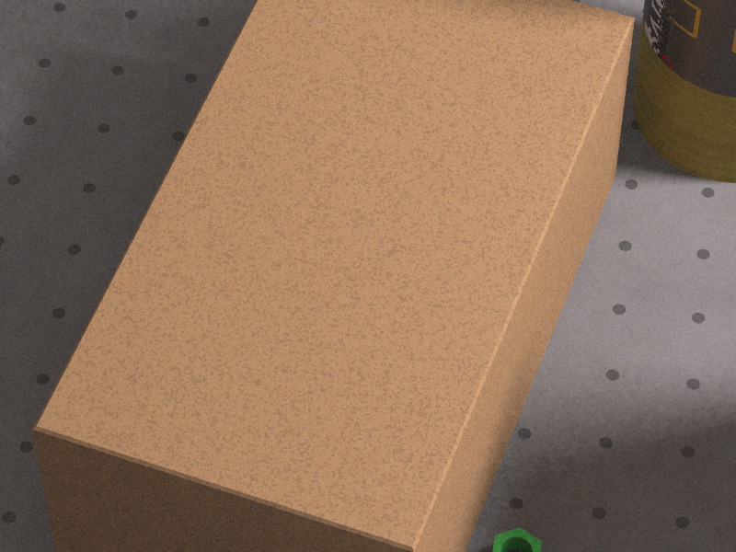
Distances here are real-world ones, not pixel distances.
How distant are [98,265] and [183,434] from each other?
0.434 ft

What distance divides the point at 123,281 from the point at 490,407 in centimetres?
10.1

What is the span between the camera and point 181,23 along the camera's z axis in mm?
853

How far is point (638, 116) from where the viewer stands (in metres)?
0.827

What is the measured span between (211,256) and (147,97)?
0.138 meters

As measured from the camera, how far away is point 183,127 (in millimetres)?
829

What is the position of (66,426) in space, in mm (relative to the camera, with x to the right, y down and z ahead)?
(-75, 37, 680)

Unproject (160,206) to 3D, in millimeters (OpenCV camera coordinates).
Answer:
(-55, -18, 719)

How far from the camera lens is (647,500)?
29.64 inches

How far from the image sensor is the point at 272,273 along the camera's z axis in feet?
2.318

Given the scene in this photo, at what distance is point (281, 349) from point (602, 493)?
114mm

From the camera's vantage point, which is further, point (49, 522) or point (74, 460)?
point (49, 522)

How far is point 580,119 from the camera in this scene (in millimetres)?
736

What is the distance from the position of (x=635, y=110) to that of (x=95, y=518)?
0.226 metres

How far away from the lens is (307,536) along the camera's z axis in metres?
0.673

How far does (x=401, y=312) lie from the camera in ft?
2.295

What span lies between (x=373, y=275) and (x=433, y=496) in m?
0.068

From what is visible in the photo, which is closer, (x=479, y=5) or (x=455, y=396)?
(x=455, y=396)

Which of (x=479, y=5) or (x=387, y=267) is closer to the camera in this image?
(x=387, y=267)

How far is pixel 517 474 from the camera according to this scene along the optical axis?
2.486ft

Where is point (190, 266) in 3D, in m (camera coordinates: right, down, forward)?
(-0.046, -0.003, 0.708)
